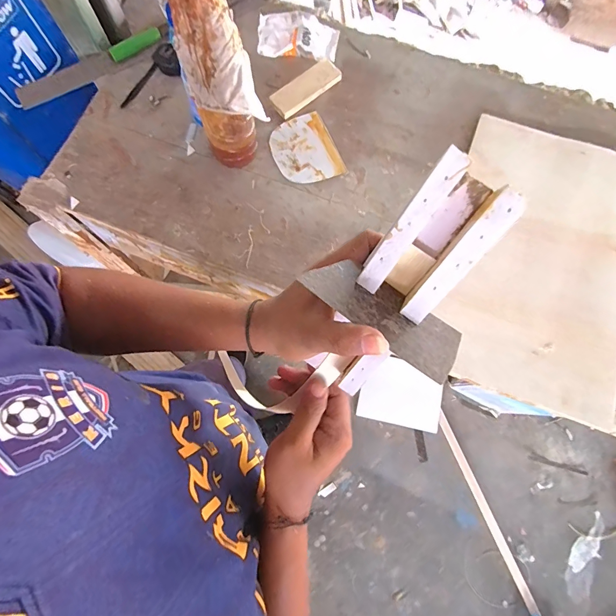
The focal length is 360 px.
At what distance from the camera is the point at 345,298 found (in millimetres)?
240

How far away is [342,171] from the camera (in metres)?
0.699

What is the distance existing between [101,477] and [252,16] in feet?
2.999

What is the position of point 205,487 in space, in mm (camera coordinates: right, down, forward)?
(-81, 141, 283)

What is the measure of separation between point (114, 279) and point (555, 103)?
905 mm

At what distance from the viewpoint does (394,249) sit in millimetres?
234

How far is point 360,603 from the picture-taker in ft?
4.012

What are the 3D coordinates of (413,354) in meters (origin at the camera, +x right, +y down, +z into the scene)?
(0.069, 0.030, 0.236)

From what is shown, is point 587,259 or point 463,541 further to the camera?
point 463,541

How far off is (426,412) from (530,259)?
866 millimetres

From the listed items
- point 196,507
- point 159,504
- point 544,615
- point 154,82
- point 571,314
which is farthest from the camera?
point 544,615

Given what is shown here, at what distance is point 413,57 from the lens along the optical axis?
79.1 centimetres

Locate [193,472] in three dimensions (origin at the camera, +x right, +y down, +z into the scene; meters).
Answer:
(-0.087, 0.125, 0.272)

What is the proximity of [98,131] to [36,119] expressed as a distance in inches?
21.53

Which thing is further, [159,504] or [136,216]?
[136,216]

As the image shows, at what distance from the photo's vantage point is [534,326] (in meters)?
0.612

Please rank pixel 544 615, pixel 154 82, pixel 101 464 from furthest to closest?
pixel 544 615
pixel 154 82
pixel 101 464

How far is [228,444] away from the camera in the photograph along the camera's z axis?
1.142 ft

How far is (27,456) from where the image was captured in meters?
0.173

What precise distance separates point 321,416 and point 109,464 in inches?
6.46

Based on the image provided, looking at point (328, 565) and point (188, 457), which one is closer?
point (188, 457)

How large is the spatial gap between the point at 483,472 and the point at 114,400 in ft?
4.782

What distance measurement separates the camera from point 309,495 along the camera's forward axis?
1.012 ft
